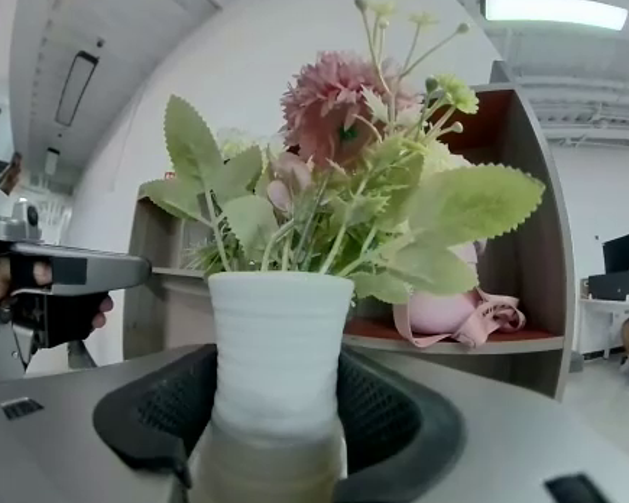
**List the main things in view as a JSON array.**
["white vase", "flowers and leaves", "black gripper jaws", "shelf", "pink bag-like item with a strap", "hand holding a dark device", "ceiling lights"]

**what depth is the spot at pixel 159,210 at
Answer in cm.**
Approximately 59.9cm.

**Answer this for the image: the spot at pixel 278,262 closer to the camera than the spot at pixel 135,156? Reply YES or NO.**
YES

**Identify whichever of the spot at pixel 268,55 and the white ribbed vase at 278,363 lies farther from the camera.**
That's the spot at pixel 268,55.

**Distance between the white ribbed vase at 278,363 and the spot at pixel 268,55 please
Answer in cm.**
~88.7cm

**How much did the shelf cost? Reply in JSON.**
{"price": null, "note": "can't tell from the photo"}

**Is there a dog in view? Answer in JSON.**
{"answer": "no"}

